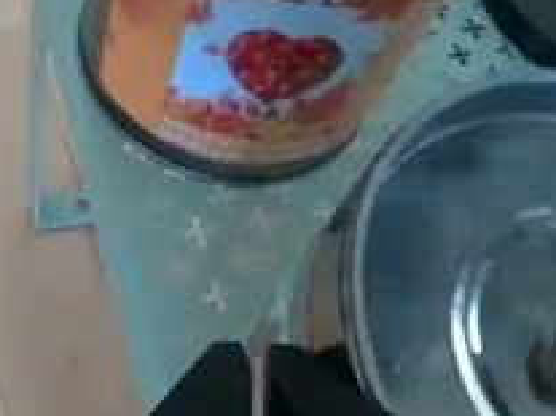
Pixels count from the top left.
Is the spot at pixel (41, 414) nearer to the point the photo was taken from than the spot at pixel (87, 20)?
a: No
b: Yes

a

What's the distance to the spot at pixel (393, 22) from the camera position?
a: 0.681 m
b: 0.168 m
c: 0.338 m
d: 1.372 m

b

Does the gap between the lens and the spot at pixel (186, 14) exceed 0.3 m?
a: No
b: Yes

a

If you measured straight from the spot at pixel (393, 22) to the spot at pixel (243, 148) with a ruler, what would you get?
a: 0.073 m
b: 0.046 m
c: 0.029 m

b

